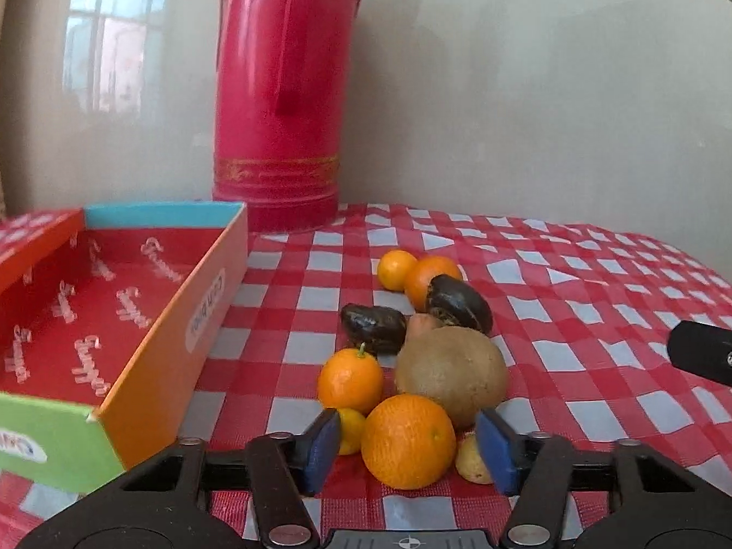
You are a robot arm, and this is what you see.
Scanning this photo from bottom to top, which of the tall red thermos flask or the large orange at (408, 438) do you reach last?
the tall red thermos flask

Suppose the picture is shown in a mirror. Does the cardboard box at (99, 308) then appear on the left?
no

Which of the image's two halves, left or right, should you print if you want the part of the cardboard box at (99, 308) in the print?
left

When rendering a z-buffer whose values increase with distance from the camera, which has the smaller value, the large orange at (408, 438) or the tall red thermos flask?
the large orange

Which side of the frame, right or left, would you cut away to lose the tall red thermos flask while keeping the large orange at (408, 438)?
left

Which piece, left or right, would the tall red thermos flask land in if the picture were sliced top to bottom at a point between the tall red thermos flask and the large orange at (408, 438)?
left

